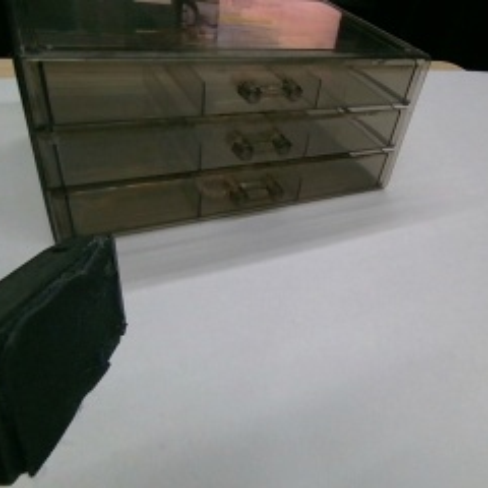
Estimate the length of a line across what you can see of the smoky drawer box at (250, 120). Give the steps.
Actual size ≈ 23.2 cm
Edges: (27, 120), (409, 120)
Size in the image = 409 − 27 = 382 px
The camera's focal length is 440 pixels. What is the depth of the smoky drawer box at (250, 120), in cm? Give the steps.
Depth = focal length × actual size / size in the image = 440 × 23.2 / 382 = 26.7 cm
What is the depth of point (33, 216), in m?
0.26
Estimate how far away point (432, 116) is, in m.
0.48
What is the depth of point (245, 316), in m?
0.22
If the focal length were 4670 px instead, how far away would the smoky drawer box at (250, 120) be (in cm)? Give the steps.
Depth = focal length × actual size / size in the image = 4670 × 23.2 / 382 = 283.6 cm
